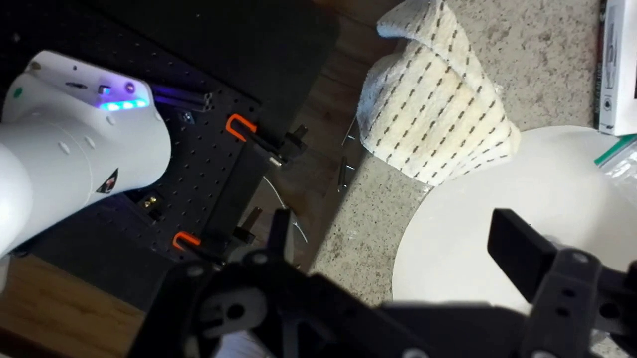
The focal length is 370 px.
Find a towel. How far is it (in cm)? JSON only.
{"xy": [439, 131], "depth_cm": 44.1}
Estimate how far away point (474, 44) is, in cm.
42.9
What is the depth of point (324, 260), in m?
0.538
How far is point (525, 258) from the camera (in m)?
0.131
